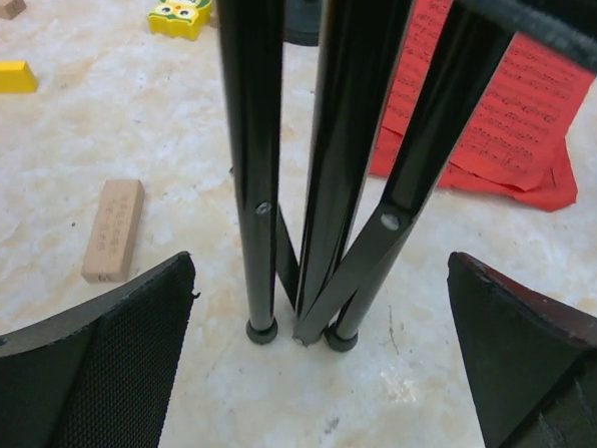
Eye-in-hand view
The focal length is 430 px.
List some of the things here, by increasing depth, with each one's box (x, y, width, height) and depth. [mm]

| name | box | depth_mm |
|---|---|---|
| black round base | [246, 319, 31, 26] | 257 |
| black round base | [325, 325, 34, 28] | 257 |
| wooden block | [81, 179, 63, 104] | 276 |

